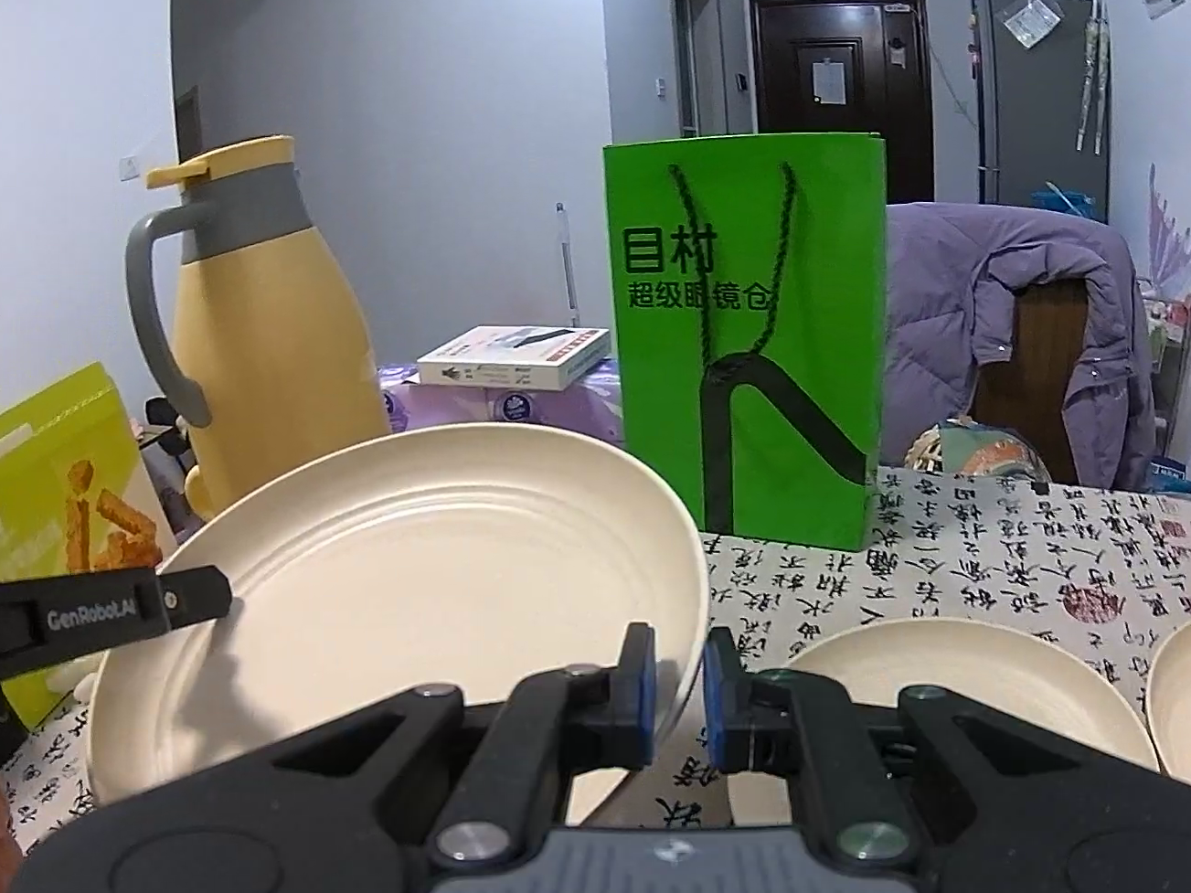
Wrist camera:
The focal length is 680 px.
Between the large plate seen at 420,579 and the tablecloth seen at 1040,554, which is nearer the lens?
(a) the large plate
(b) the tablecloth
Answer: a
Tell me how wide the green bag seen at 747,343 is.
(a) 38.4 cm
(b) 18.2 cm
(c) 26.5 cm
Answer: b
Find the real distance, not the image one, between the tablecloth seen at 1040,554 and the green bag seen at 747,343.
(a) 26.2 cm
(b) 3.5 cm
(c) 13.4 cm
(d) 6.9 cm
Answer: a
